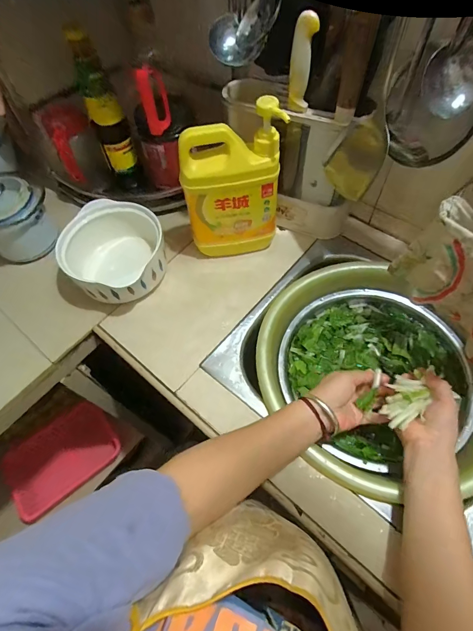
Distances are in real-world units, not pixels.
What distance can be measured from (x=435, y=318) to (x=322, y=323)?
0.184 meters

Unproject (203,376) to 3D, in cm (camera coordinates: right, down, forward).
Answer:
(-5.1, 9.4, 50.9)

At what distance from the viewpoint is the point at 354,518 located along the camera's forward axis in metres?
0.398

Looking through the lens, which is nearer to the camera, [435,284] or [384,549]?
[384,549]

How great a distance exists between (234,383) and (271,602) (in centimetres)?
27.6

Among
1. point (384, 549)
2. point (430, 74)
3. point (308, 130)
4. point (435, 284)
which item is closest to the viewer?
point (430, 74)

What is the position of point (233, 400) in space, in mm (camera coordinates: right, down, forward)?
(-4, 127, 490)

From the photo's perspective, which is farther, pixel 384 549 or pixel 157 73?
pixel 157 73

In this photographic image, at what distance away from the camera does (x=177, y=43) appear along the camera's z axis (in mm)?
514

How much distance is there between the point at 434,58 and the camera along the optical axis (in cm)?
33.3

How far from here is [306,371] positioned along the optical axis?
1.806 feet

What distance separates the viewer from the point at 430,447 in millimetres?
391

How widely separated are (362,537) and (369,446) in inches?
5.16

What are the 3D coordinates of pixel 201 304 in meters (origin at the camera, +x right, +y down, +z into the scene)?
(-0.060, -0.018, 0.567)

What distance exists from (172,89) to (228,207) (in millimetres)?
231

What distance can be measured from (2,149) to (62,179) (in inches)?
4.98

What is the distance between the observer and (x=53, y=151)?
24.98 inches

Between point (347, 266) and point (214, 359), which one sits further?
point (347, 266)

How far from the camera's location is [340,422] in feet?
1.385

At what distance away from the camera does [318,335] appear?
578 millimetres

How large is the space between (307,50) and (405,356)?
0.463 metres

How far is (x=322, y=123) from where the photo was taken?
465 mm

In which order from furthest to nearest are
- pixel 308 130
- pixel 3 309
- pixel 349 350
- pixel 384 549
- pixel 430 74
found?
pixel 3 309, pixel 349 350, pixel 308 130, pixel 384 549, pixel 430 74
